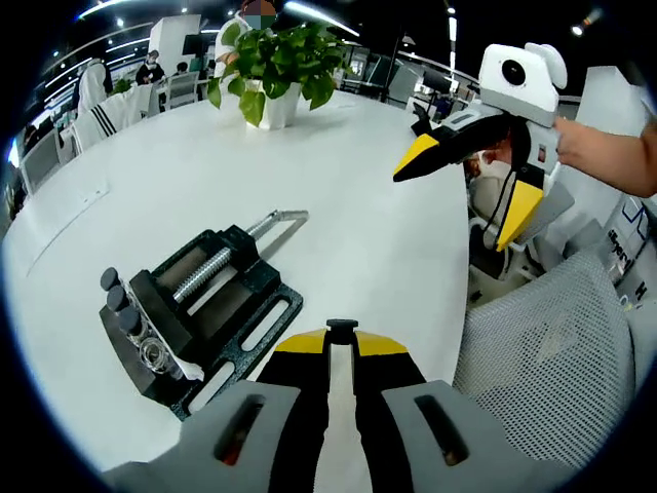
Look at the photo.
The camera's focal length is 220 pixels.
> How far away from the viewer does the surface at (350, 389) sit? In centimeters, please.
13.6 cm.
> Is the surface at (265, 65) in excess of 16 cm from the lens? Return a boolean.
True
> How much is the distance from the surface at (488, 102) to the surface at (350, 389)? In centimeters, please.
27.8 cm.
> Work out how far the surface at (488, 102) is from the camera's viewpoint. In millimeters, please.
135 mm.
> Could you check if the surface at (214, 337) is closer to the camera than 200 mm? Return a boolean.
True
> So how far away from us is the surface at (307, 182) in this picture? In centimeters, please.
33.1 cm.
